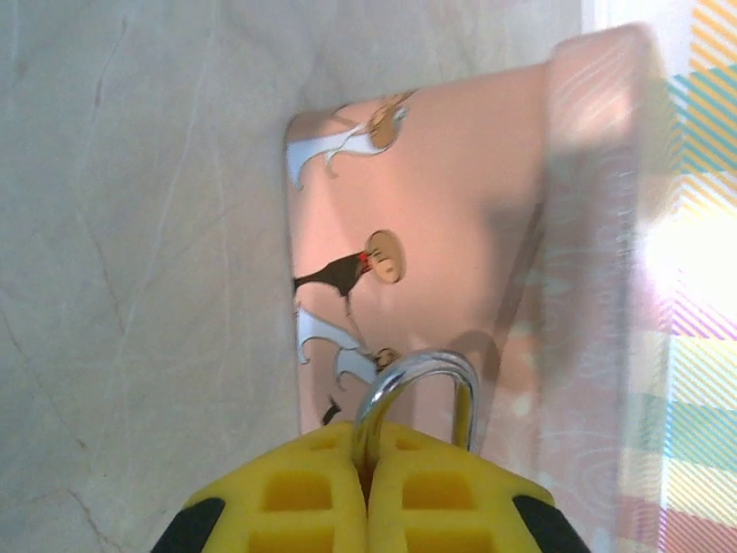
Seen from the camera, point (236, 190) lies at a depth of 11.3 centimeters.
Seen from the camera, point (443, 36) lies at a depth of 19.4 centimeters.
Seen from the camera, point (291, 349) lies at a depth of 13.2 centimeters.
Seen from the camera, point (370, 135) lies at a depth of 10.9 centimeters.
